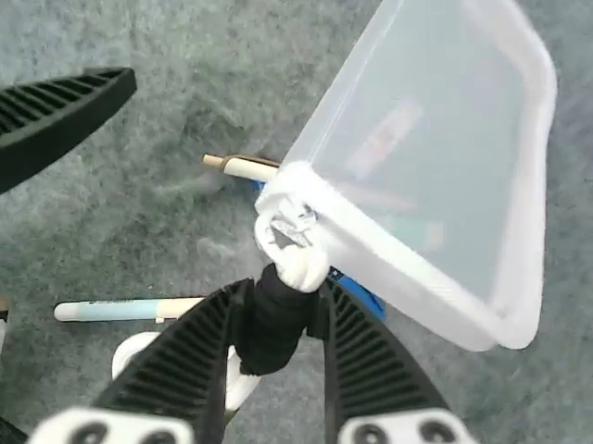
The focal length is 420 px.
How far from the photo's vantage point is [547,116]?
0.941ft

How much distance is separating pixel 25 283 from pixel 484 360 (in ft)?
1.012

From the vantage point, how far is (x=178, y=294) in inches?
10.76

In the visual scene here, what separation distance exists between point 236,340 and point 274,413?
185 mm

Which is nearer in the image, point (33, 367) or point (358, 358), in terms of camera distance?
point (358, 358)

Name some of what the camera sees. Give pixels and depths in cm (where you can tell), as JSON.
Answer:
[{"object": "pale blue-and-white pen", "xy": [131, 310], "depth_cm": 26.7}, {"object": "translucent white plastic pouch", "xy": [435, 157]}]

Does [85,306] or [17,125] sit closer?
[17,125]

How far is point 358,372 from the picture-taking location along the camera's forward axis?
3.65 inches

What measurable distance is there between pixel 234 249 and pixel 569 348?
0.799ft

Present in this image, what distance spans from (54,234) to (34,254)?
0.059 feet

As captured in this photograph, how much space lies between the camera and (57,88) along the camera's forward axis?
0.150 meters

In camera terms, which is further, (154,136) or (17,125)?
(154,136)

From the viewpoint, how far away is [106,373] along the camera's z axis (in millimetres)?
273

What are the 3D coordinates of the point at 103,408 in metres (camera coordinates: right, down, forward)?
(-0.037, 0.035, 0.078)

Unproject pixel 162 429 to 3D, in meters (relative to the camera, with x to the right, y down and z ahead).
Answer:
(-0.025, 0.037, 0.075)

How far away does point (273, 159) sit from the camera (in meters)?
0.274

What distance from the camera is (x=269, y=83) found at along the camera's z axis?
0.898 feet

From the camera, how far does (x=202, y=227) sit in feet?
0.898
